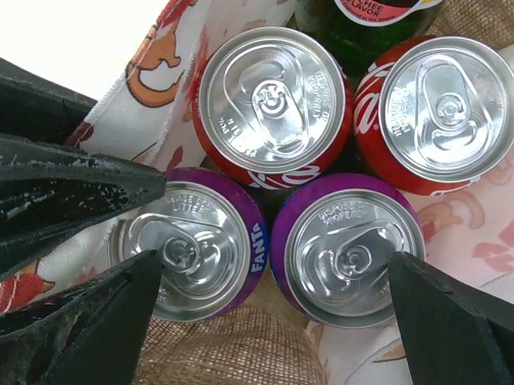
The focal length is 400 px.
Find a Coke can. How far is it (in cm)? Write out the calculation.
Pixel: (439, 110)
Edge pixels: (438, 38), (438, 194)
Apparent span = 194 - 38 = 156 px
Actual span ~ 5.8 cm
Depth = focal length * actual span / apparent span = 400 * 5.8 / 156 = 14.9 cm
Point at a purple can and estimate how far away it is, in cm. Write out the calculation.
Pixel: (205, 227)
Edge pixels: (161, 284), (246, 193)
Apparent span = sqrt((246 - 161)**2 + (284 - 193)**2) = 125 px
Actual span ~ 4.7 cm
Depth = focal length * actual span / apparent span = 400 * 4.7 / 125 = 15.0 cm
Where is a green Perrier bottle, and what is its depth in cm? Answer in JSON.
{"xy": [361, 3], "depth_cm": 15.2}
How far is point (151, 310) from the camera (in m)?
0.144
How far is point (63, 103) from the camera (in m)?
0.113
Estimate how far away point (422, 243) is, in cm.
15.3
